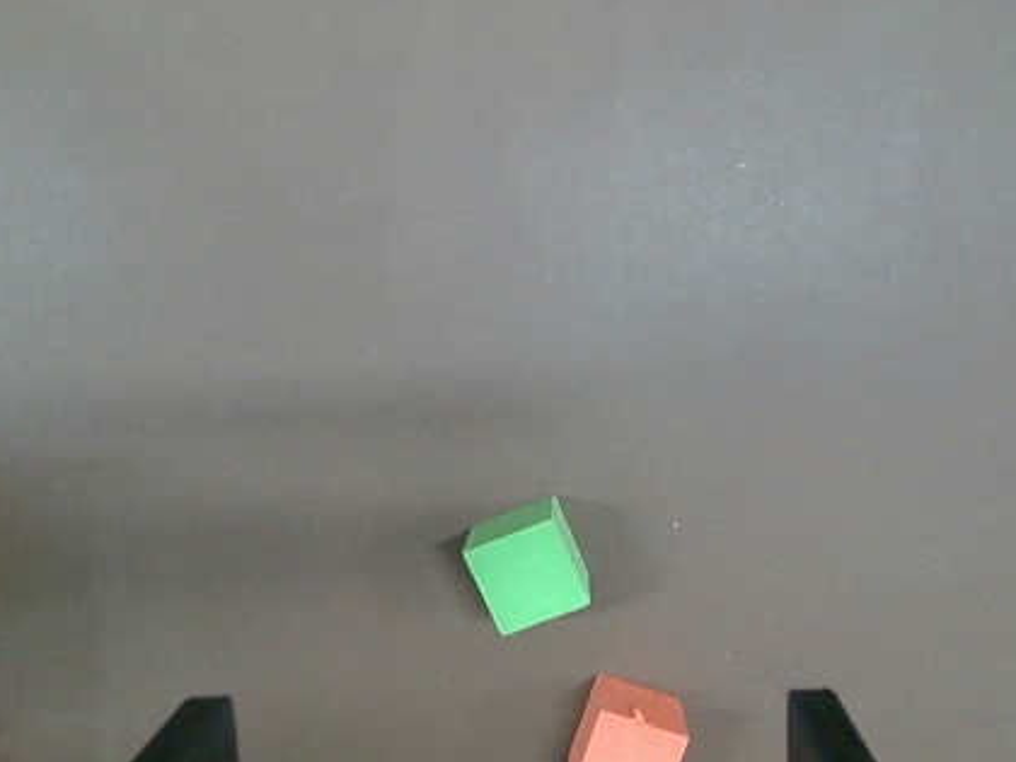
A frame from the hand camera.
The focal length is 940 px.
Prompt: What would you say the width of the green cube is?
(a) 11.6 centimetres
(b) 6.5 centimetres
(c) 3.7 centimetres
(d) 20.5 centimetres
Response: (b)

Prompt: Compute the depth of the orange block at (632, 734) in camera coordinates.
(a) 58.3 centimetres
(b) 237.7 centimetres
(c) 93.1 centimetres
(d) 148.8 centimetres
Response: (a)

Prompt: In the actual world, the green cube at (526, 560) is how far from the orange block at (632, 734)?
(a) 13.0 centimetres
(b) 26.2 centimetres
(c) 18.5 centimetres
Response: (a)

